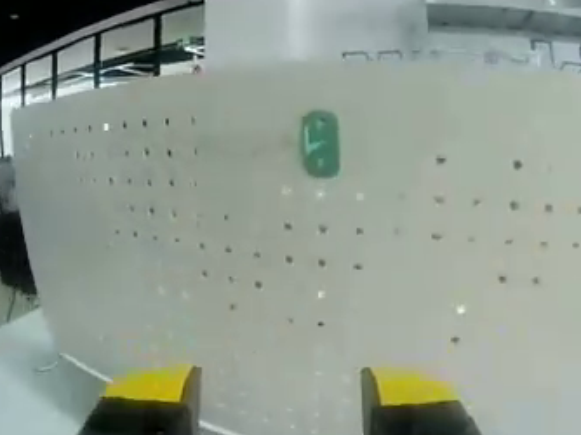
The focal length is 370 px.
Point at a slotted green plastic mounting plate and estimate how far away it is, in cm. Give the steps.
Position in the image: (319, 138)
Opposite edges: (320, 110), (320, 176)
Span in pixels = 176 − 110 = 66 px
Actual span ≈ 4.5 cm
Depth = focal length × actual span / span in pixels = 370 × 4.5 / 66 = 25.2 cm
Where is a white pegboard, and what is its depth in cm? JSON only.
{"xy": [489, 246], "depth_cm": 21.2}
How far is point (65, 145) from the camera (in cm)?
35.0
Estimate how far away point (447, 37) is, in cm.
225.4
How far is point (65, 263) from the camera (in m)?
0.395
